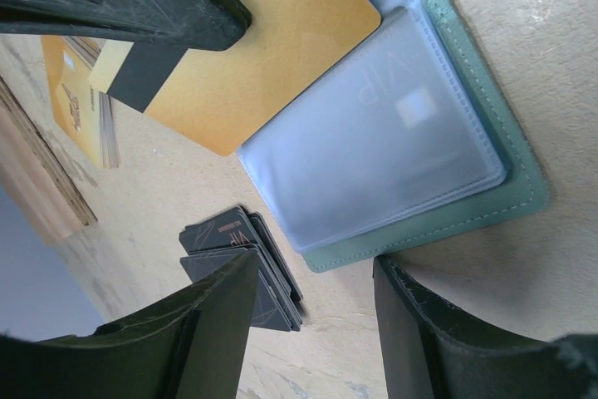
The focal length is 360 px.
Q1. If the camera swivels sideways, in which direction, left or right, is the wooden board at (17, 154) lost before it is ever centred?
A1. right

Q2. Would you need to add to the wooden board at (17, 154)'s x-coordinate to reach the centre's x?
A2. yes

